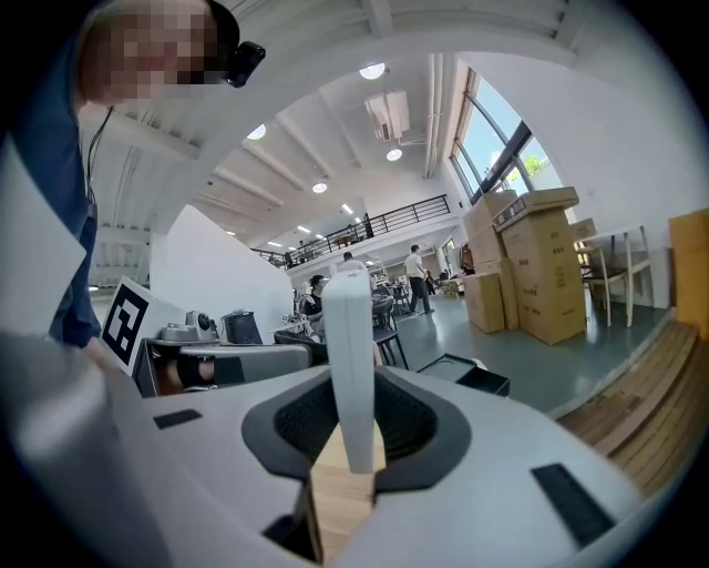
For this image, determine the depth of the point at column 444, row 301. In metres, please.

4.15 metres

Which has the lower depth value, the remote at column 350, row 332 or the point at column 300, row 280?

the remote at column 350, row 332

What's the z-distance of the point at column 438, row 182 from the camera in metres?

5.53 metres

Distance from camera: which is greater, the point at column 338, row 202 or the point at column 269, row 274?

the point at column 338, row 202

